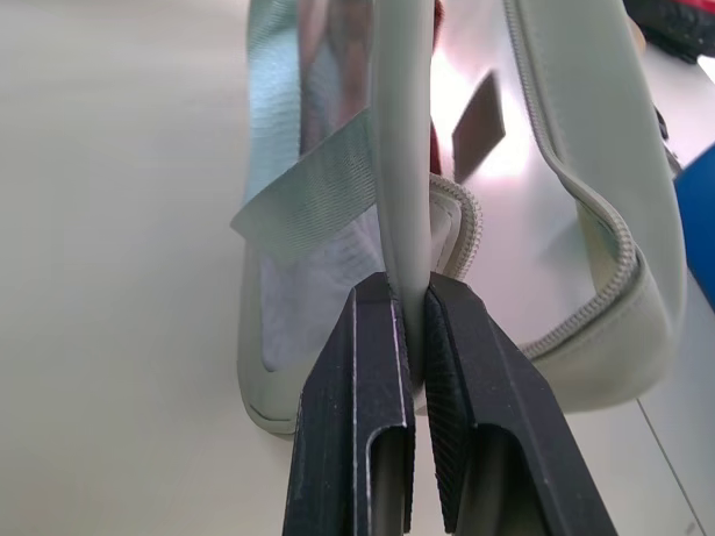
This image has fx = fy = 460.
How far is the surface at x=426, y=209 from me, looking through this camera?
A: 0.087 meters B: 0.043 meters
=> A
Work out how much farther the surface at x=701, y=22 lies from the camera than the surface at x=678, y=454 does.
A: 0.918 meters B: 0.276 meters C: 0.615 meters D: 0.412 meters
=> B
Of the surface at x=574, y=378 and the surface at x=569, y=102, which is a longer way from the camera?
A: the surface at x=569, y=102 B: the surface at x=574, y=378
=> A
